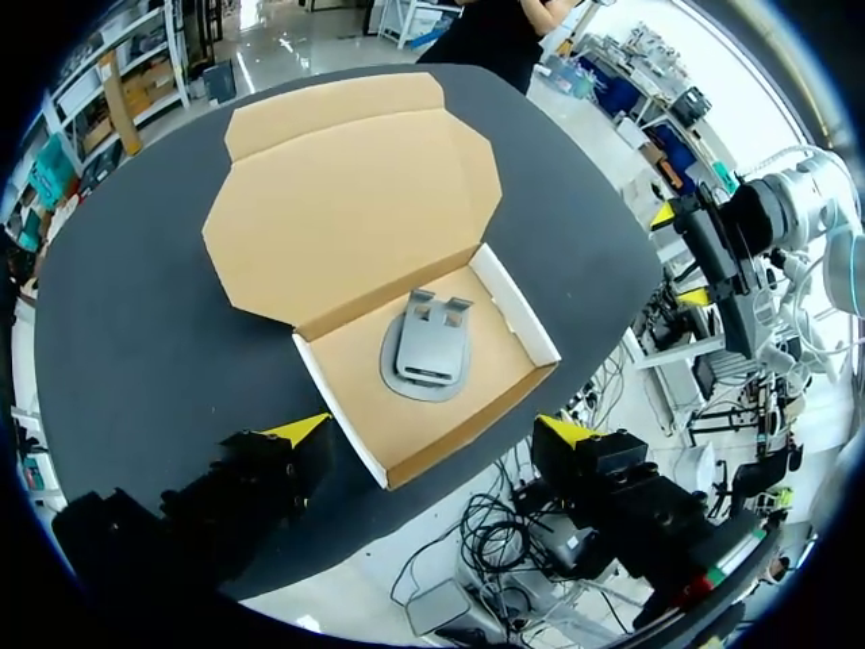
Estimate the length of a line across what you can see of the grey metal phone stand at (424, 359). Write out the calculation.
Real size ≈ 9.2 cm
Edges: (418, 399), (434, 299)
Size in the image = √((434 - 418)² + (399 - 299)²) = 101 px
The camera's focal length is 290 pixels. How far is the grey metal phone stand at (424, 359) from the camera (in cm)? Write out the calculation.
Distance from the camera = focal length · real size / size in the image = 290 · 9.2 / 101 = 26.4 cm
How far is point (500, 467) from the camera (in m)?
0.899
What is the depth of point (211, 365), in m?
0.207
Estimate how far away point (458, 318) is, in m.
0.265
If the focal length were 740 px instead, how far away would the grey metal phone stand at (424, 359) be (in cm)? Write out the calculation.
Distance from the camera = focal length · real size / size in the image = 740 · 9.2 / 101 = 67.4 cm
